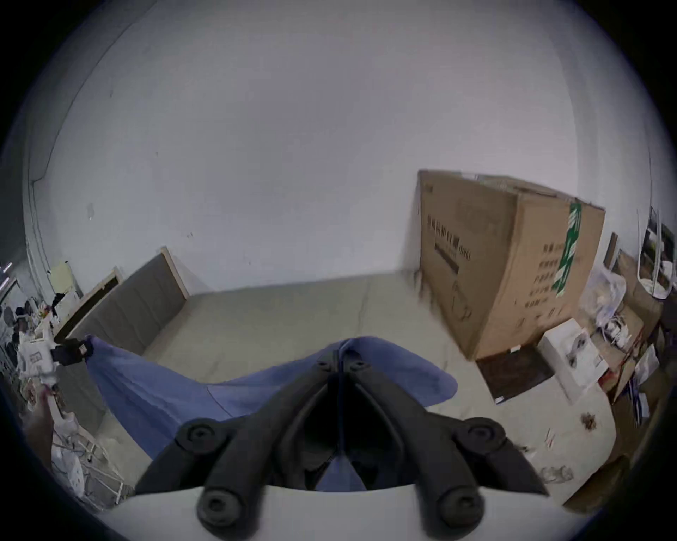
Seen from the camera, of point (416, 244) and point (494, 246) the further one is point (416, 244).
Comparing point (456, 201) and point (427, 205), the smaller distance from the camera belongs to point (456, 201).
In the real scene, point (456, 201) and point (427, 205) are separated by 0.262m, point to point.
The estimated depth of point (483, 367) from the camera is 0.461m.
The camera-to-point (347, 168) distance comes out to 0.800m.
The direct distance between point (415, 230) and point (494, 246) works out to 0.573m.
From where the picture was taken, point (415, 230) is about 0.929m away.
